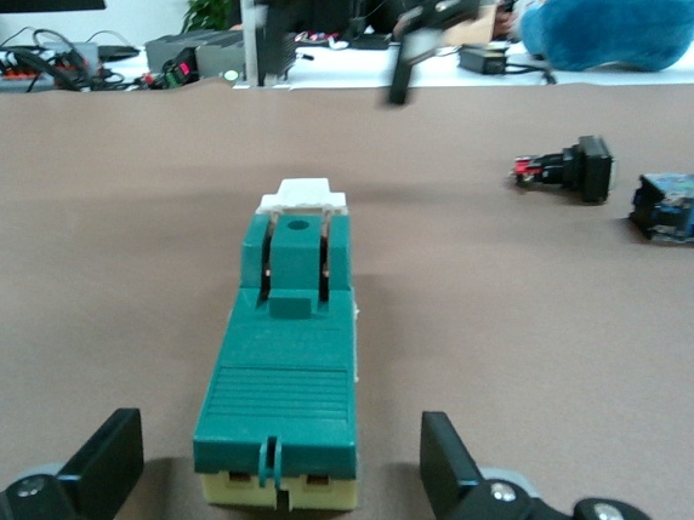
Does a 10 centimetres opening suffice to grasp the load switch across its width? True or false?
true

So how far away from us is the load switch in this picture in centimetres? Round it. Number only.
14

